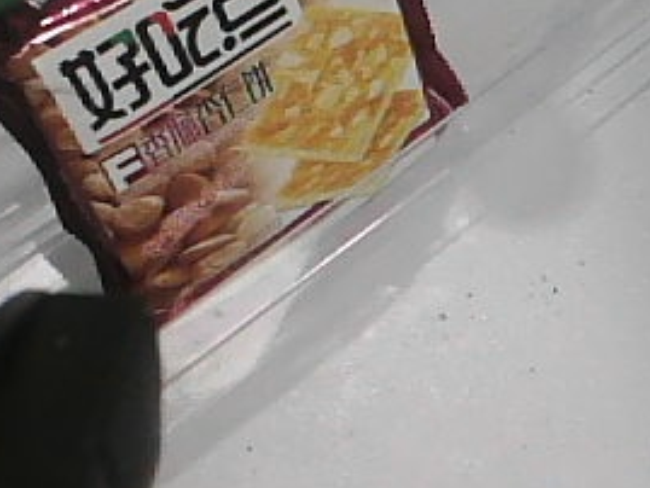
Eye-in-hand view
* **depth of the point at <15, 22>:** 34 cm
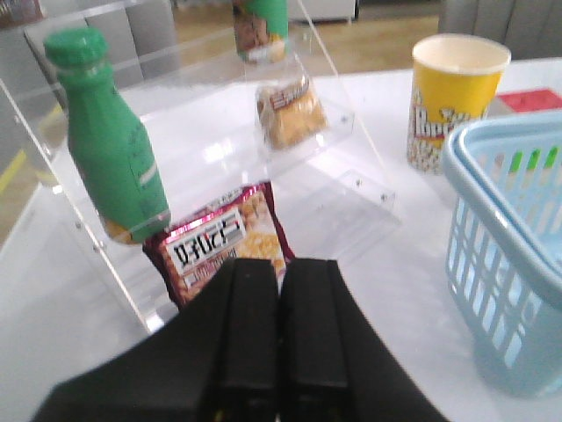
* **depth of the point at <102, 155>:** 36 cm
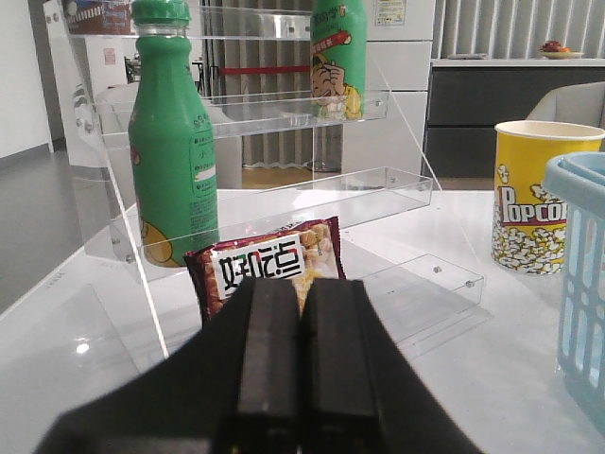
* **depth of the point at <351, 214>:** 48 cm
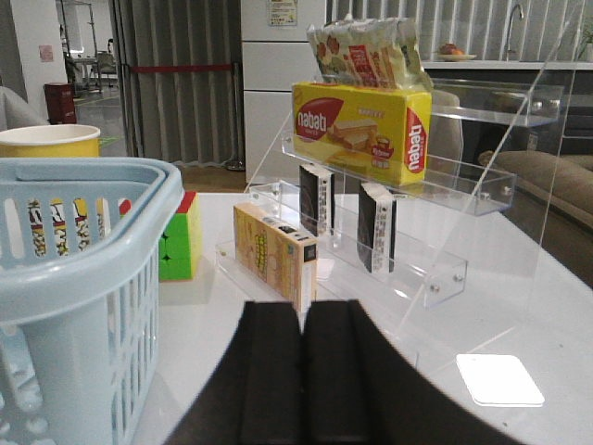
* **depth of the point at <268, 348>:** 9 cm
